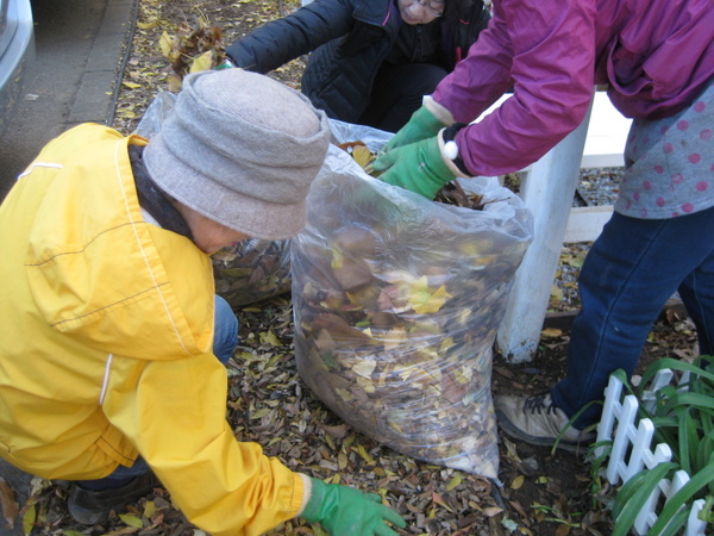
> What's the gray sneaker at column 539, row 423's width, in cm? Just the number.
10.7
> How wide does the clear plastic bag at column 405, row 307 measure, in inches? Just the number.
16.0
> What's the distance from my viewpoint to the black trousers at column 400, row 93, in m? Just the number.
2.586
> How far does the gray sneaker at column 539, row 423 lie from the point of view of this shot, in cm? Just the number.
205.5
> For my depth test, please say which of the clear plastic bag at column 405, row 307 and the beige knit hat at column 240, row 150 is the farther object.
clear plastic bag
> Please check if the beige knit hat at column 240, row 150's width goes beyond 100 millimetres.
yes
